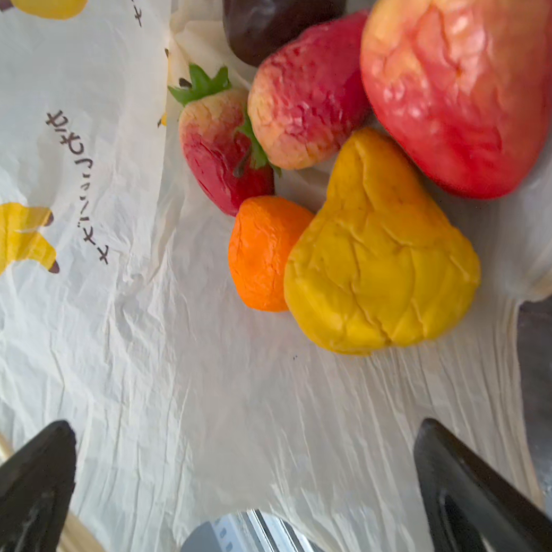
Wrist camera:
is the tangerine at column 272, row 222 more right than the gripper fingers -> Yes.
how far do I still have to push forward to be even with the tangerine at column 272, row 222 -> 4.1 in.
